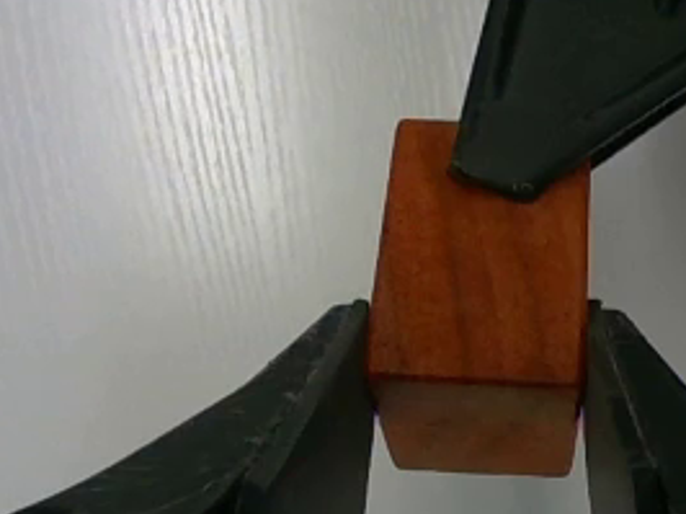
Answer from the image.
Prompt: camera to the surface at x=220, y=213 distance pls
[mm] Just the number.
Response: 365

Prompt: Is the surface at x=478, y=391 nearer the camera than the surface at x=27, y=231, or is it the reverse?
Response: surface at x=478, y=391

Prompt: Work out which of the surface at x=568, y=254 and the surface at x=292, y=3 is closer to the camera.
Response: surface at x=568, y=254

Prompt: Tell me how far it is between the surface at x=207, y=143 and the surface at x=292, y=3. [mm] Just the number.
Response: 58

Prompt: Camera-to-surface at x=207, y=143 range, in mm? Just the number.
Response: 366

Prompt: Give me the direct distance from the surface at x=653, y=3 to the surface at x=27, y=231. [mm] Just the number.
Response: 275

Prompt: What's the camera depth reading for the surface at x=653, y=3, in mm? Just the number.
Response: 132

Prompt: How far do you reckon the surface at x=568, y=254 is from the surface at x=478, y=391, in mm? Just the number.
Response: 23

